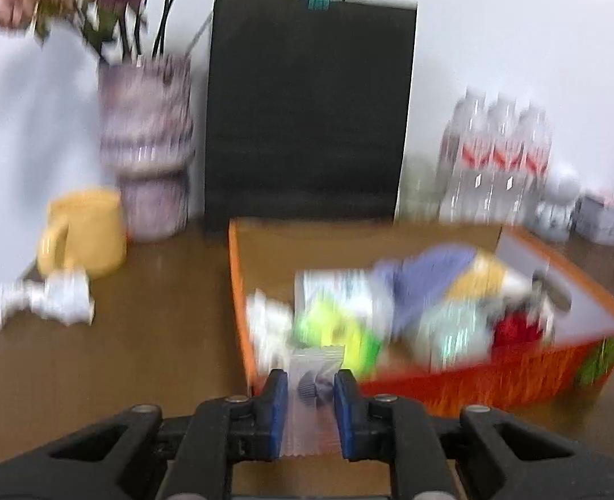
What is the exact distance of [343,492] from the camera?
23.0 centimetres

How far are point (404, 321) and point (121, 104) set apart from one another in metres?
0.409

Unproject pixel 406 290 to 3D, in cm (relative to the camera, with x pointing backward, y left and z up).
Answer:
(-39.4, -9.4, -3.8)

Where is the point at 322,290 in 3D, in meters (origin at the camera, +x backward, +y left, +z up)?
(-0.368, -0.013, -0.035)

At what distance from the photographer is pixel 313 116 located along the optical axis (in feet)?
1.704

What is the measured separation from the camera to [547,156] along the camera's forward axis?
2.104 ft

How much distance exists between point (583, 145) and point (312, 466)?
2.575ft

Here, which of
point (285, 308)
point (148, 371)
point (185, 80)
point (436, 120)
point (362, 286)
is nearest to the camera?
point (148, 371)

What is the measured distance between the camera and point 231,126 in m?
0.509

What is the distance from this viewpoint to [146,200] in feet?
1.759

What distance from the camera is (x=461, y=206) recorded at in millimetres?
678

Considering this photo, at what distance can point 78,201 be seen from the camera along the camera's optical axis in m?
0.485

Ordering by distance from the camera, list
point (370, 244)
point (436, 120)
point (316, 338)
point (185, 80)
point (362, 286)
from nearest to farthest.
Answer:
1. point (316, 338)
2. point (362, 286)
3. point (370, 244)
4. point (185, 80)
5. point (436, 120)

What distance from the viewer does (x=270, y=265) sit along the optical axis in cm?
44.5

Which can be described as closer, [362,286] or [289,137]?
[362,286]

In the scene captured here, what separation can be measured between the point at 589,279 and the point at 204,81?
0.638m

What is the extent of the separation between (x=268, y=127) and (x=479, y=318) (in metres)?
0.341

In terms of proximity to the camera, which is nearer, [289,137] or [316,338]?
[316,338]

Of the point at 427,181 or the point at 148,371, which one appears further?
the point at 427,181

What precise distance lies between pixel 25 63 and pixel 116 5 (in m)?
0.300

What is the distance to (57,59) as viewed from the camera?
53.5 centimetres

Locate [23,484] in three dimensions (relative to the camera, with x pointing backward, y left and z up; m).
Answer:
(-0.053, 0.049, -0.039)

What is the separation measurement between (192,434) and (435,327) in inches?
10.58
